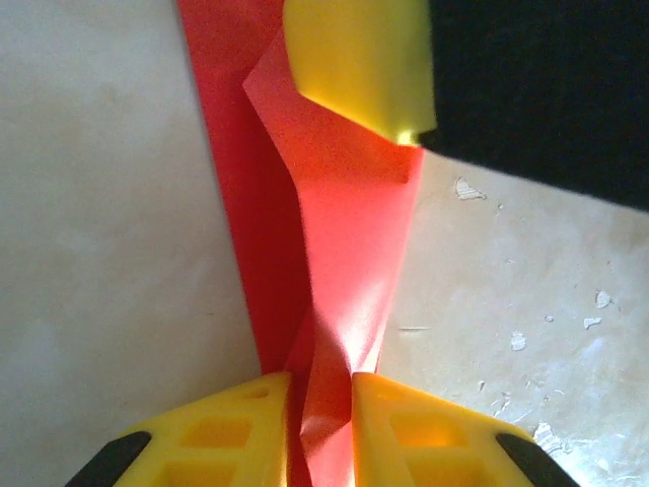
1. What's the spatial distance between point [20, 379] and point [317, 388] in centimeters? A rough figure will do.
6
2. Is point [418, 189] in front of point [20, 379], as seen from the camera?
Nope.
3. Which of point [71, 75] or point [483, 286] is the shorter distance from the camera?
point [71, 75]
4. How much is the distance from point [71, 75] to point [418, 189] in centimeters? A rough figure will do.
8
5. Give me the depth of point [317, 388]. (Unit: centimeters) A rough figure will do.
9
